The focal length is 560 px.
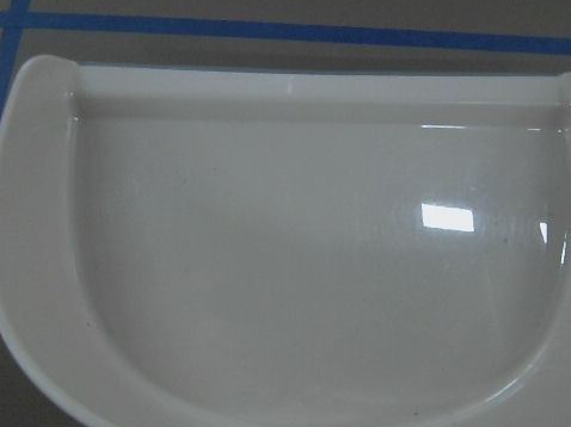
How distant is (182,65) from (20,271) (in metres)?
0.125

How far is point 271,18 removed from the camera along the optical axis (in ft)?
0.938

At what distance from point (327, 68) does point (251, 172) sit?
0.069m

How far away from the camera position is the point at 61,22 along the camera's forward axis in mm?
292

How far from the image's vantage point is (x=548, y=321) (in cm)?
22.0

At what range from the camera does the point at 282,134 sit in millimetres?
252

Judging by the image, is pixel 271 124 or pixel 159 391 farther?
pixel 271 124

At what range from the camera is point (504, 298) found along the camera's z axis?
0.737 ft

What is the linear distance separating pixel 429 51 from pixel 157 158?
0.467 ft

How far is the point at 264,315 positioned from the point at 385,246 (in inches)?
2.30

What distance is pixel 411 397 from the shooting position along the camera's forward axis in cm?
21.1

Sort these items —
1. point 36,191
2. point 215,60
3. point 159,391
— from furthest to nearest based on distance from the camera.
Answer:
1. point 215,60
2. point 36,191
3. point 159,391

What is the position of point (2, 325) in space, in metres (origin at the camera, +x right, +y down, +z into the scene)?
(-0.096, 0.038, 0.191)

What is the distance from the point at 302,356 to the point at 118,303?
79mm

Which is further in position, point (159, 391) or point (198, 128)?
point (198, 128)

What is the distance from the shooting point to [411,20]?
28.4 cm

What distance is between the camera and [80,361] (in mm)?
205

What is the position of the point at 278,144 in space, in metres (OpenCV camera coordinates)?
(-0.003, -0.031, 0.251)

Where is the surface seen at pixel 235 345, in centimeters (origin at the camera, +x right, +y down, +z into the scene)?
(-2.0, 5.3, 22.3)

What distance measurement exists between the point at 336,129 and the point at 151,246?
0.097 metres

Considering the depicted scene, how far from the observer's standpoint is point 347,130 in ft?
0.826

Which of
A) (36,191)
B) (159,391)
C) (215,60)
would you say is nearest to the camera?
(159,391)

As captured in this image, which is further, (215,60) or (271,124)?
(215,60)
